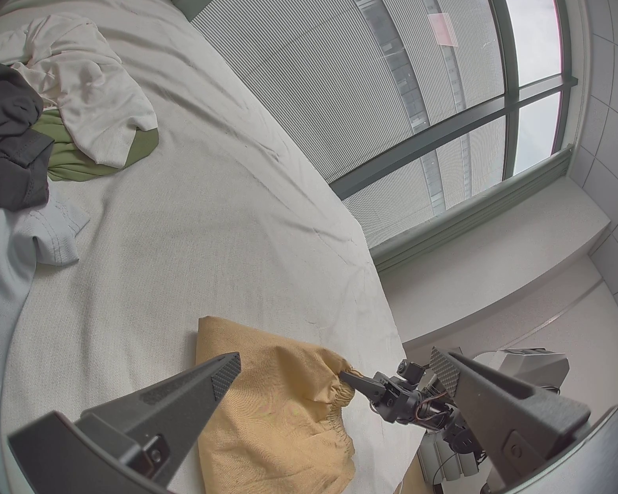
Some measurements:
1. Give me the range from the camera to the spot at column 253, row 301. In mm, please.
Approx. 300 mm.
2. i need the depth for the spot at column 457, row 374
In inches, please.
Approx. 2.5 in.
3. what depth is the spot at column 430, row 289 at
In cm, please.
Approx. 173.8 cm.
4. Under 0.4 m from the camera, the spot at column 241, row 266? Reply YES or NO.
YES.
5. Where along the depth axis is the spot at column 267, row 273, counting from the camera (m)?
Approx. 0.360 m.
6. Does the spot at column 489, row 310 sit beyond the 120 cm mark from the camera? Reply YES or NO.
YES.
